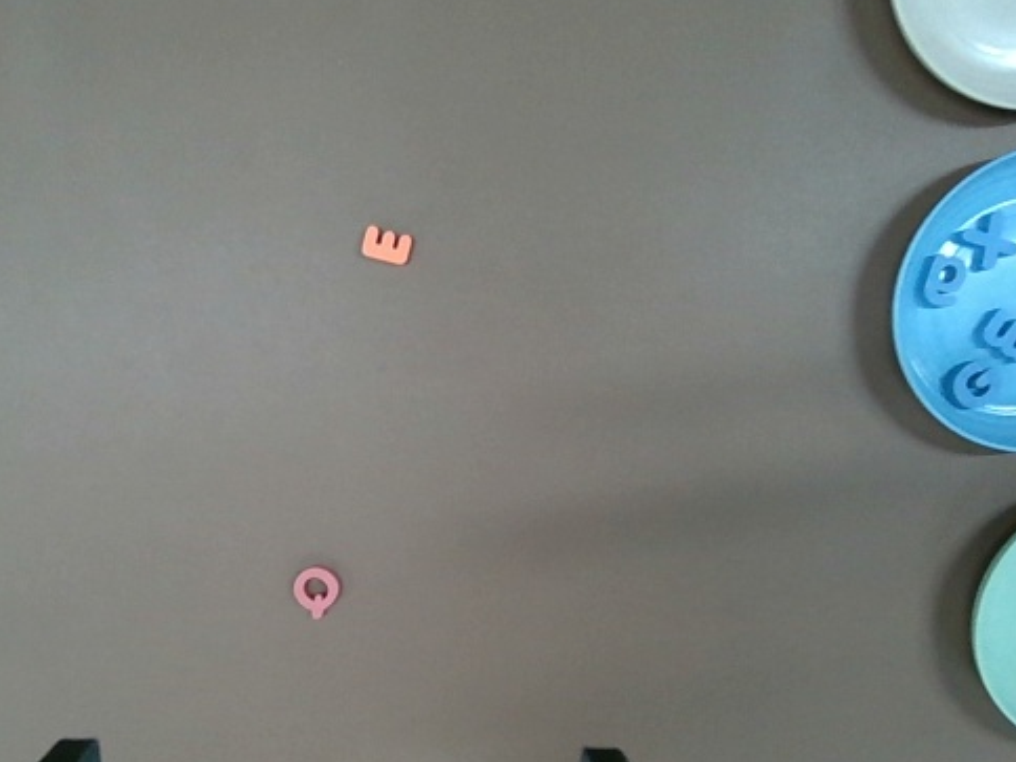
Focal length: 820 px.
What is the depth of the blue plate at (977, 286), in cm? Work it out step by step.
Actual size ≈ 17.4 cm
Edges: (975, 173), (975, 441)
Size in pixels = 441 − 173 = 268 px
Distance from the camera = focal length × actual size / size in pixels = 820 × 17.4 / 268 = 53.2 cm
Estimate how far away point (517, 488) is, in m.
0.585
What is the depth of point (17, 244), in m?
0.573
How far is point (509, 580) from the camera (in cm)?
59.7
